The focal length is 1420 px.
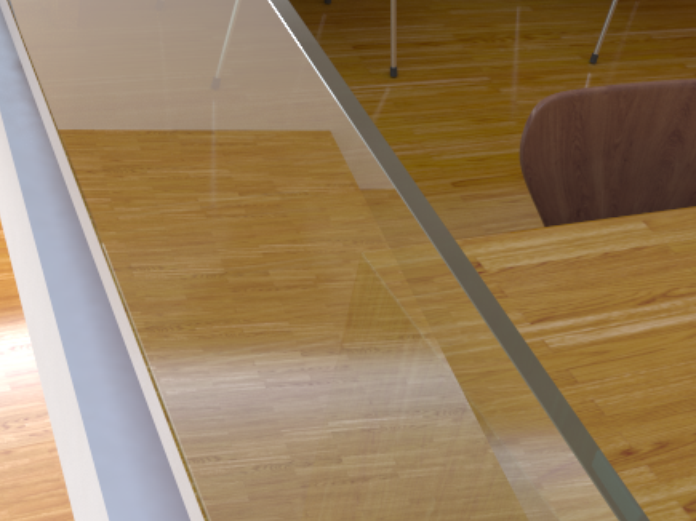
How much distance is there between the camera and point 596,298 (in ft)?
5.13

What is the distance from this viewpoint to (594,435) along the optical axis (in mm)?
1374

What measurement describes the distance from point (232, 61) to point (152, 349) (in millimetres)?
615

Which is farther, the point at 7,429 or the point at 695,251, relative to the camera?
the point at 7,429

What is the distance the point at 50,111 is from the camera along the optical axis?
9.28ft

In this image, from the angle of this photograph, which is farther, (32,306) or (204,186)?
(32,306)

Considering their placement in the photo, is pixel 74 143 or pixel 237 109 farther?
pixel 74 143

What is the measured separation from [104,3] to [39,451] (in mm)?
3909

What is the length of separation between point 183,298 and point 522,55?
1606 millimetres

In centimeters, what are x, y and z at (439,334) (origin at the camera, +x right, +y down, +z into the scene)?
(8, 7, 130)

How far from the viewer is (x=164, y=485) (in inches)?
95.5

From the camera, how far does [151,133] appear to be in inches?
84.9

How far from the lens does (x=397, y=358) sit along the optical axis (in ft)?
4.55

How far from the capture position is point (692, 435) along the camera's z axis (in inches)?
55.1

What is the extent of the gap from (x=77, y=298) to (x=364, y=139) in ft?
4.58

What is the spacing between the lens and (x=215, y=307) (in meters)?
1.92

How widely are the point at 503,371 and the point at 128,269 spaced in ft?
4.09

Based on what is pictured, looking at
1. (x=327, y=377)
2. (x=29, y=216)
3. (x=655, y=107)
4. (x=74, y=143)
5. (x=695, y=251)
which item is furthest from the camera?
(x=29, y=216)

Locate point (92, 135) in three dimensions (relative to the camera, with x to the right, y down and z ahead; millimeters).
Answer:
(-445, -221, 2512)

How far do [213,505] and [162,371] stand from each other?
0.91 feet

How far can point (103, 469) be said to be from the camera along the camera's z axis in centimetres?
242

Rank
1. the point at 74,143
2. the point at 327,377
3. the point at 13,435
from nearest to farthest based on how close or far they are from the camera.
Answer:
the point at 327,377 < the point at 74,143 < the point at 13,435

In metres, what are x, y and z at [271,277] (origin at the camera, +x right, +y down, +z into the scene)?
(-0.09, 0.02, 1.71)
